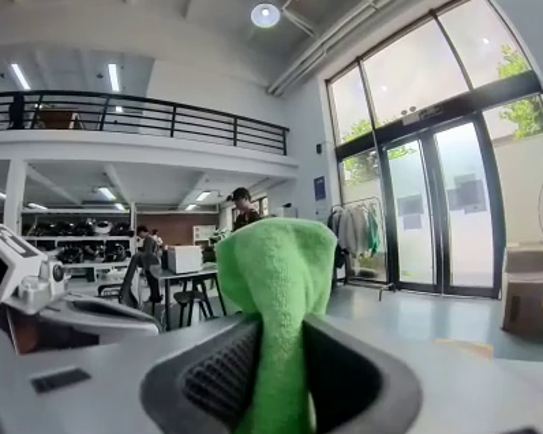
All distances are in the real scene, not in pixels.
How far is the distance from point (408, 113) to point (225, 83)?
3.99 m

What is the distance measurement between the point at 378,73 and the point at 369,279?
12.857 feet

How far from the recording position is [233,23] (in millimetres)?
3696

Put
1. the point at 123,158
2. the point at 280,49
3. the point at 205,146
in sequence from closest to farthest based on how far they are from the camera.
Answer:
the point at 123,158 < the point at 205,146 < the point at 280,49

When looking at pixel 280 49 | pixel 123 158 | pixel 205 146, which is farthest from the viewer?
pixel 280 49

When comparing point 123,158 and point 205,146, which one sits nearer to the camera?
point 123,158

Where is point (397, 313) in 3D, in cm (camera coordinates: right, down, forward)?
(154.2, 120.4, 214.7)

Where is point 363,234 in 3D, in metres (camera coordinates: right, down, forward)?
(1.468, 0.279, 3.086)

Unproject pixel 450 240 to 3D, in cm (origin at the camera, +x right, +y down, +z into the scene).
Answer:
(245.6, 34.5, 224.0)

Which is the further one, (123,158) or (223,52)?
(223,52)

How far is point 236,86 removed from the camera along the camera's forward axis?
4479 mm

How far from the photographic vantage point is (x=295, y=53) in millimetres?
4349

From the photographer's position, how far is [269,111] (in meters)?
4.85

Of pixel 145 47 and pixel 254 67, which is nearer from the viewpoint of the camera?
pixel 145 47

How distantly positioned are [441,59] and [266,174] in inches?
149.10

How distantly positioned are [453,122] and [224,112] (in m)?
4.21

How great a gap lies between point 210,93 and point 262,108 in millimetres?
1318

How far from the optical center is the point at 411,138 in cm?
269.8

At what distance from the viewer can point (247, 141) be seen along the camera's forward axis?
4398mm

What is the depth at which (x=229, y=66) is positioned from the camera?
4234mm

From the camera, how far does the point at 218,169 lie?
147.93 inches

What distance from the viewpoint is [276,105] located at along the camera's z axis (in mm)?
4990

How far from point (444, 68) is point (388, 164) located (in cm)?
180.0
